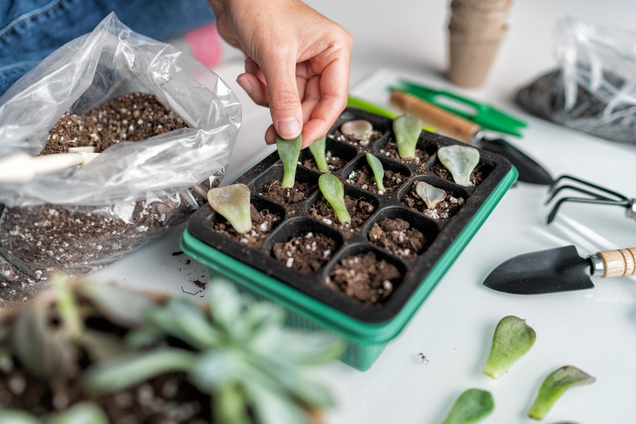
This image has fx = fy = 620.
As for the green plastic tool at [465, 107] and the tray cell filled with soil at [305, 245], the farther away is the green plastic tool.
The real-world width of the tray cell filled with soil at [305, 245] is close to four centimetres.
